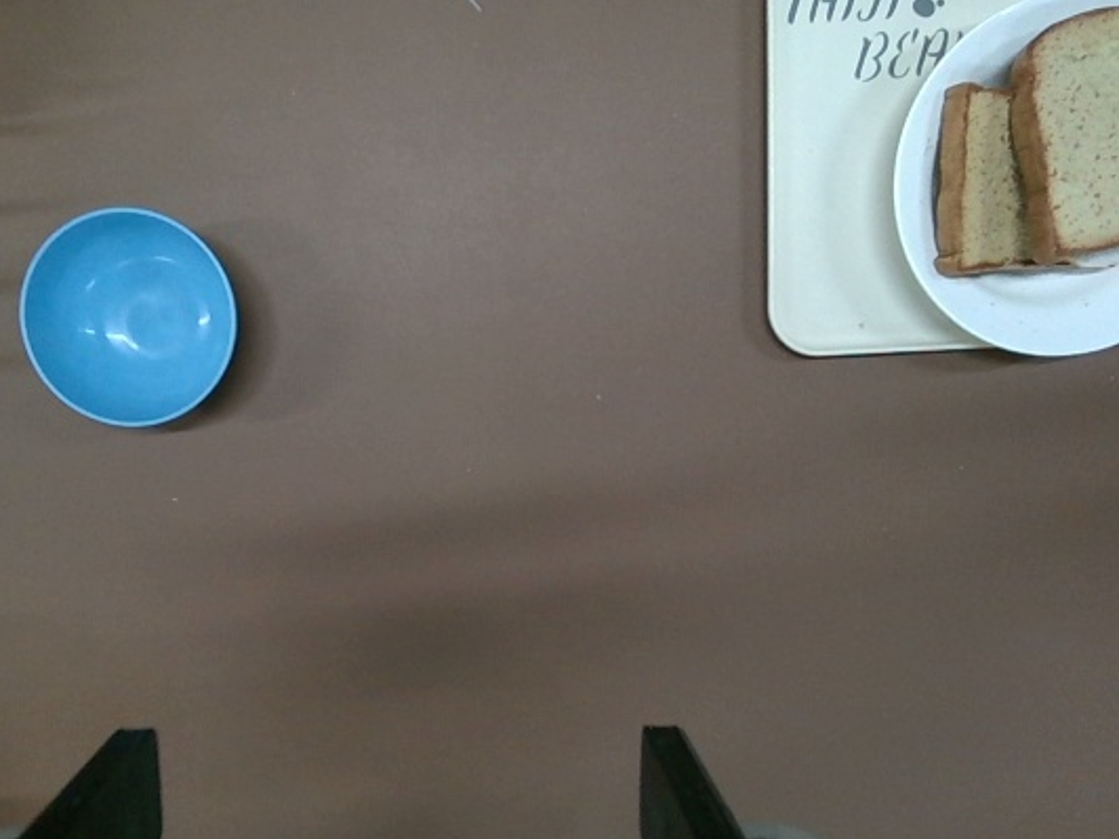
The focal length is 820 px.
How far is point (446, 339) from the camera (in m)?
0.56
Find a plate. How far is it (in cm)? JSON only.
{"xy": [1052, 312], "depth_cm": 55.1}
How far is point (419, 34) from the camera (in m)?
0.53
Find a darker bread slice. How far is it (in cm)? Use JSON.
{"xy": [1067, 74], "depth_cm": 48.8}
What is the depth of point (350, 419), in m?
0.56
